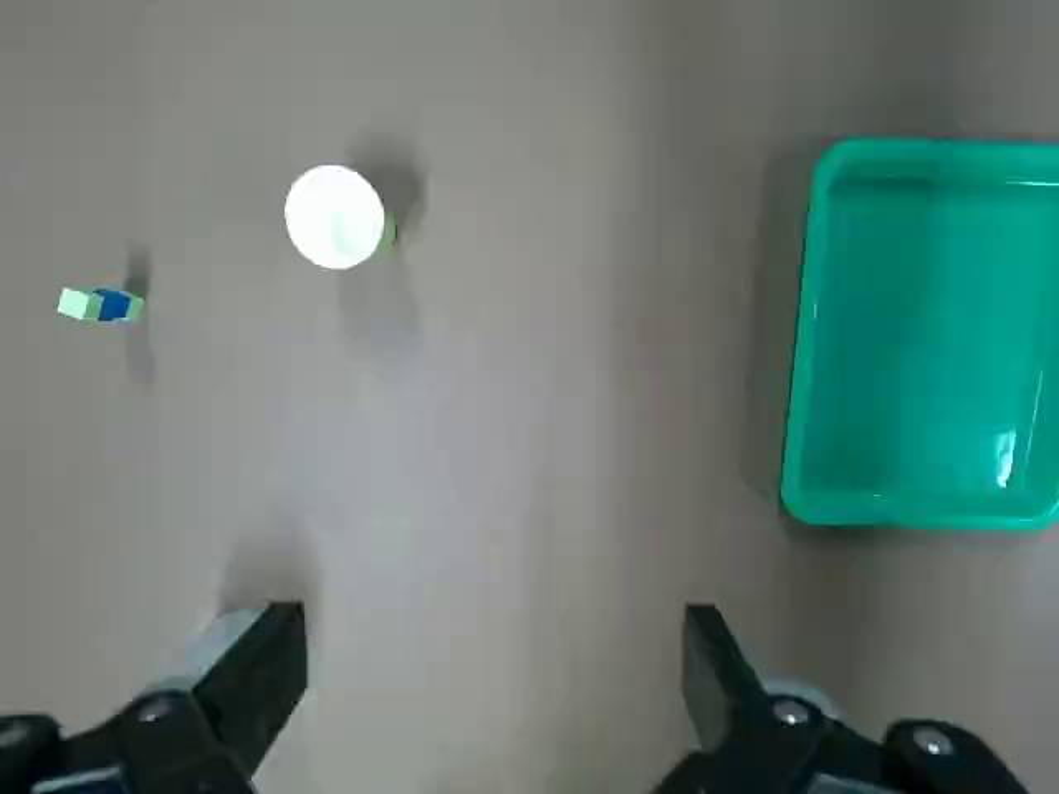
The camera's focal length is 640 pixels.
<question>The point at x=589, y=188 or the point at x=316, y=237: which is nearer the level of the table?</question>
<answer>the point at x=589, y=188</answer>
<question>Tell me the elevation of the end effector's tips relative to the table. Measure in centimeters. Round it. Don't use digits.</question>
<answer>forty-four centimetres</answer>
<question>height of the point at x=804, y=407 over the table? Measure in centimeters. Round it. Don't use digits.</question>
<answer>three centimetres</answer>
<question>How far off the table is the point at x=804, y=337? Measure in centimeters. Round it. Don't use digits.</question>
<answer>three centimetres</answer>
